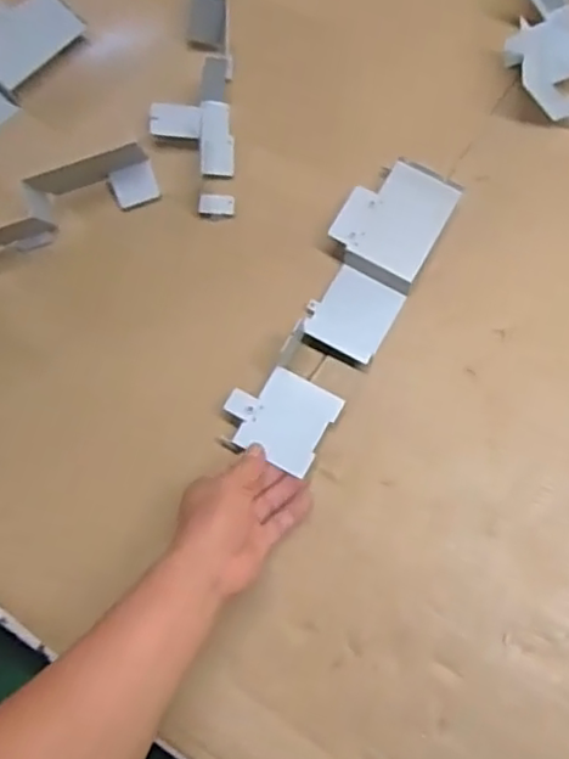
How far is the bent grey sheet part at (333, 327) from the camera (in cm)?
70.3
